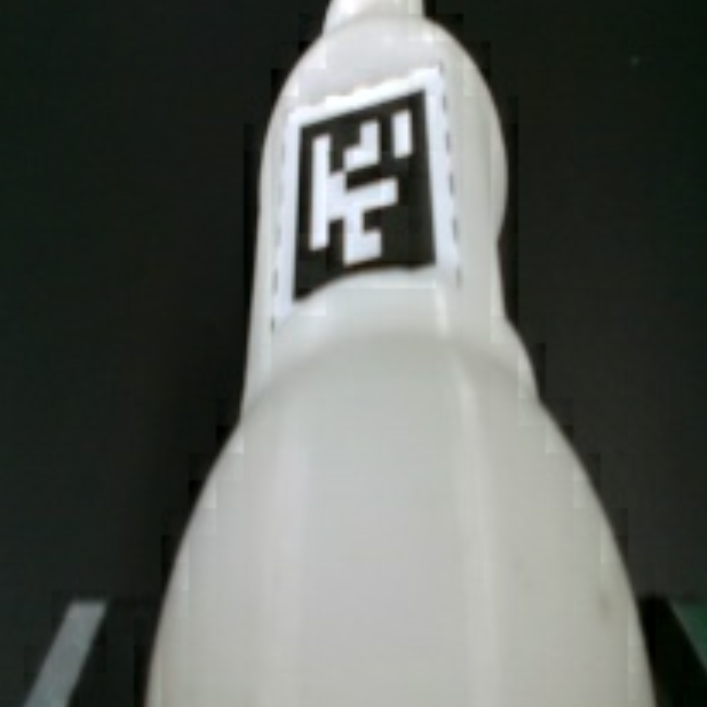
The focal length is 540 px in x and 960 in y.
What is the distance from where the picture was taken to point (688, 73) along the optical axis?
152 millimetres

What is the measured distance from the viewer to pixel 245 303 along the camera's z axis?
130mm

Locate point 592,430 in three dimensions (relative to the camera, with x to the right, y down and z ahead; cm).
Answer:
(5.5, 1.0, 12.6)

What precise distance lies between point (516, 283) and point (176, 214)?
0.09 meters

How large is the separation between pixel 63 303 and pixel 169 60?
0.149 ft

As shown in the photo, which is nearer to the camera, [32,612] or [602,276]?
[32,612]

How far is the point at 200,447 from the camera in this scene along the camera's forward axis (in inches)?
4.80

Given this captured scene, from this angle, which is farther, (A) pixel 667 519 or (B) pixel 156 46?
(B) pixel 156 46

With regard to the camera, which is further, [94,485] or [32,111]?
[32,111]

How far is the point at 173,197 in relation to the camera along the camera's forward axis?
13.6 centimetres

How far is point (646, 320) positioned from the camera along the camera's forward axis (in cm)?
13.4

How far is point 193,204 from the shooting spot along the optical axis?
0.14 metres

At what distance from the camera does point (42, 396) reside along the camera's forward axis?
123 millimetres

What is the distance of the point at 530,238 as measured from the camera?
137 mm

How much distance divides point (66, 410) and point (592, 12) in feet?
0.49

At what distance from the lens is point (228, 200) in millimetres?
136

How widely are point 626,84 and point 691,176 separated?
0.02 meters

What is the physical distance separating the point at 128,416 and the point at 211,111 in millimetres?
49

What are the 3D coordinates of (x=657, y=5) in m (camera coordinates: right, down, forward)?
(0.088, -0.057, 0.156)

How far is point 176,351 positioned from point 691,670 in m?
0.10

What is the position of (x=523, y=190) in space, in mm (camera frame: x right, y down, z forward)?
(44, -24, 140)
